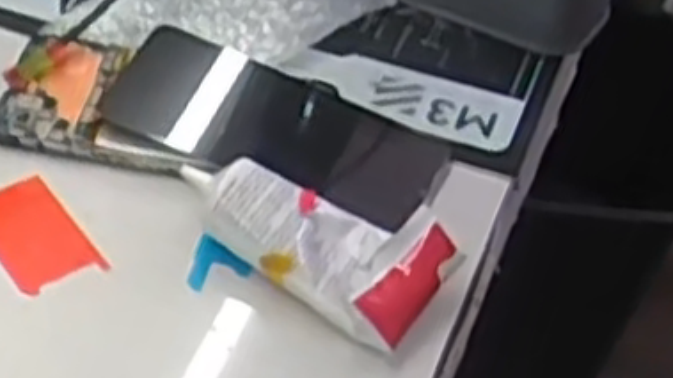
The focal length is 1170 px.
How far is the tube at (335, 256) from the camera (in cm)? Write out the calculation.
Opposite edges: (182, 168), (413, 326)
Physical size ≈ 12.6 cm
Size in pixels = √((413 − 182)² + (326 − 168)²) = 280 px
Depth = focal length × physical size / size in pixels = 1170 × 12.6 / 280 = 52.6 cm
